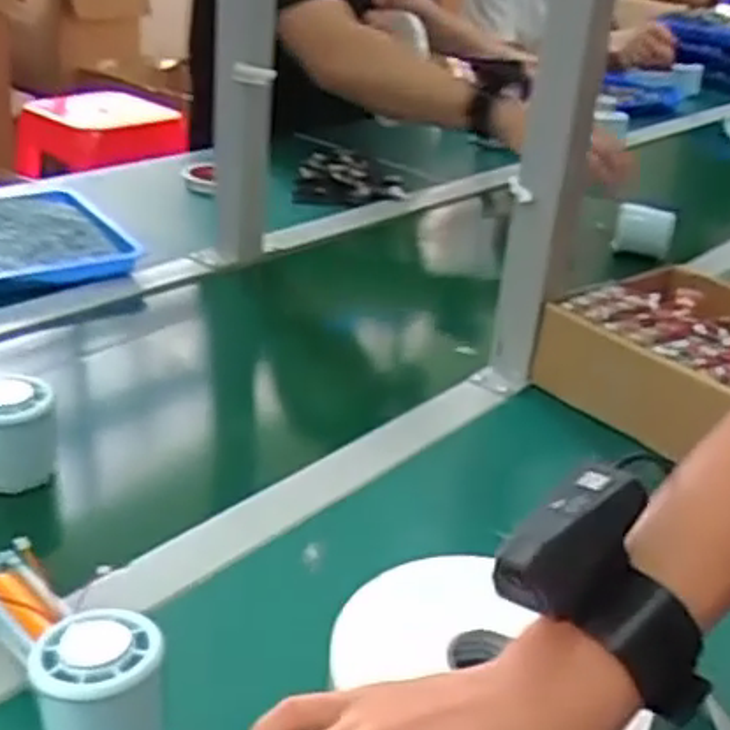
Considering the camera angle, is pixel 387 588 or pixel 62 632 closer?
pixel 62 632

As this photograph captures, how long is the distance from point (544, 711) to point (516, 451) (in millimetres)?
371

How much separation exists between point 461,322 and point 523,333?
2.046 feet

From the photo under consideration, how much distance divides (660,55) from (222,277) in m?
1.630

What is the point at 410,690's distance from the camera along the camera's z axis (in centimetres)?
38.4

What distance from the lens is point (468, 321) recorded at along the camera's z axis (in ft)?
4.703

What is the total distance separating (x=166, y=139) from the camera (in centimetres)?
234.1

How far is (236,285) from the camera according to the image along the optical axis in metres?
1.034

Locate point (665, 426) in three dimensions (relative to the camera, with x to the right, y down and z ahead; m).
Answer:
(0.244, 0.050, 0.796)

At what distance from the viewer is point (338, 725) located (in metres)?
0.376

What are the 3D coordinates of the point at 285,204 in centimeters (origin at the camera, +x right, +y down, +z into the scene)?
(-9.8, -19.9, 121.5)

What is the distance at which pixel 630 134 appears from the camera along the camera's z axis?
67.43 inches

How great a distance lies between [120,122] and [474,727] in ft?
7.406

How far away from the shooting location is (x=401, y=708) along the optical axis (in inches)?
14.56

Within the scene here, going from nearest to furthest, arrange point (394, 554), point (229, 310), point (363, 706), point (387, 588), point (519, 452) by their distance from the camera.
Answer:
point (363, 706) < point (387, 588) < point (394, 554) < point (519, 452) < point (229, 310)

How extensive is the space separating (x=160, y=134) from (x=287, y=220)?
1.254 meters

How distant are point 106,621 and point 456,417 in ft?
1.282

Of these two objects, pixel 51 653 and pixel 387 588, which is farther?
pixel 387 588

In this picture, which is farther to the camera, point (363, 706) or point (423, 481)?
point (423, 481)

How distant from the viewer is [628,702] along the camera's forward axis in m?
0.369

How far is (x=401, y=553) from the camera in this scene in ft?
2.022

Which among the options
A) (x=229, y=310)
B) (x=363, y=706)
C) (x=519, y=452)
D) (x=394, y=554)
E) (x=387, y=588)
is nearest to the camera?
(x=363, y=706)

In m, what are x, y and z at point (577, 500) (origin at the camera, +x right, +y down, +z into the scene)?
(0.084, 0.053, 0.386)
